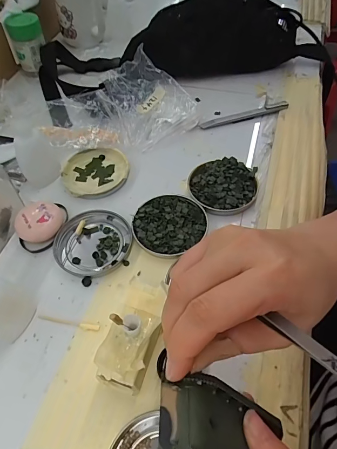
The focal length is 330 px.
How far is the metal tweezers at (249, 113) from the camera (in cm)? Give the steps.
Edge pixels: (199, 127), (288, 105)
Physical size across the line of sight: about 12.7 cm
Size in the image = sqrt((288 - 199)^2 + (127 - 105)^2) = 92 px
Distance from the camera = focal length * physical size / size in the image = 330 * 12.7 / 92 = 45.6 cm
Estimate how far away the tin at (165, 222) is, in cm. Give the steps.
Edge pixels: (131, 226), (207, 226)
Physical size across the line of sight: about 8.1 cm
Size in the image = 207 - 131 = 76 px
Distance from the camera = focal length * physical size / size in the image = 330 * 8.1 / 76 = 35.2 cm
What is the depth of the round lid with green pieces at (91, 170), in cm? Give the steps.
Edge pixels: (61, 173), (128, 173)
Physical size across the line of sight: about 8.3 cm
Size in the image = 128 - 61 = 67 px
Distance from the camera = focal length * physical size / size in the image = 330 * 8.3 / 67 = 40.9 cm
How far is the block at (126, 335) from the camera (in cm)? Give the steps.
Edge pixels: (162, 281), (124, 390)
Physical size across the line of sight: about 9.4 cm
Size in the image = sqrt((162 - 124)^2 + (390 - 281)^2) = 115 px
Distance from the camera = focal length * physical size / size in the image = 330 * 9.4 / 115 = 27.0 cm
